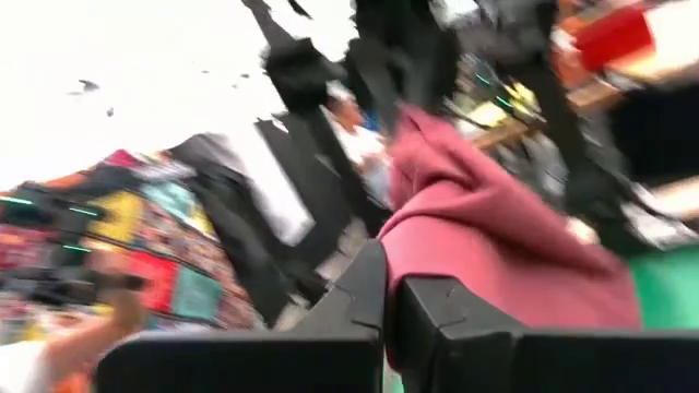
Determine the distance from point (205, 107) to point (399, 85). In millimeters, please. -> 2839 mm.
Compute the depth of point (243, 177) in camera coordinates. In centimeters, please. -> 276.9 cm.
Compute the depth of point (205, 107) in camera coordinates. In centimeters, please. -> 274.7 cm.
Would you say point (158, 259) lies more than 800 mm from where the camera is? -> Yep.
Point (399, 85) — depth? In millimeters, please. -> 217 mm.
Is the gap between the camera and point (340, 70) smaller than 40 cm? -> Yep.
